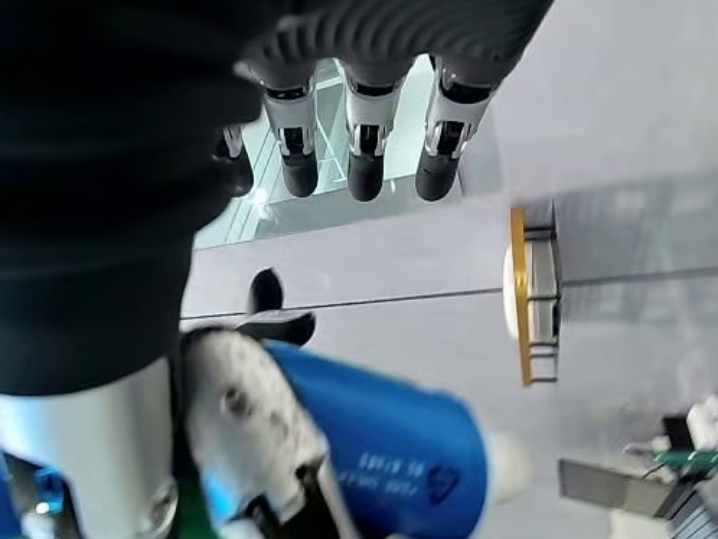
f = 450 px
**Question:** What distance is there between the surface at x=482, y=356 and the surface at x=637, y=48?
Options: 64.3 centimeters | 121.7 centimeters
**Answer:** 64.3 centimeters

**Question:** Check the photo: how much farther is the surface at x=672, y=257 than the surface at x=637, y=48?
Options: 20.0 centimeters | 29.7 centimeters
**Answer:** 20.0 centimeters

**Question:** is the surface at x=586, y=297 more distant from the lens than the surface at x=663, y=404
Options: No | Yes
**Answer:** No

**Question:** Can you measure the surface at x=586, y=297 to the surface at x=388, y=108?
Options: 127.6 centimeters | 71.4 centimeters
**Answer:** 71.4 centimeters

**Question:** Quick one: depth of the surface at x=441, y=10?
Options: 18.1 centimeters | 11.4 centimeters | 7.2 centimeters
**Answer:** 7.2 centimeters

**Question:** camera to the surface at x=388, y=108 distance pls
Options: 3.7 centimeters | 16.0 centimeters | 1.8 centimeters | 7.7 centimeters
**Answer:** 16.0 centimeters

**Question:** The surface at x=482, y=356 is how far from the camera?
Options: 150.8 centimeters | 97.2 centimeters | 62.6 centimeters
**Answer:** 97.2 centimeters

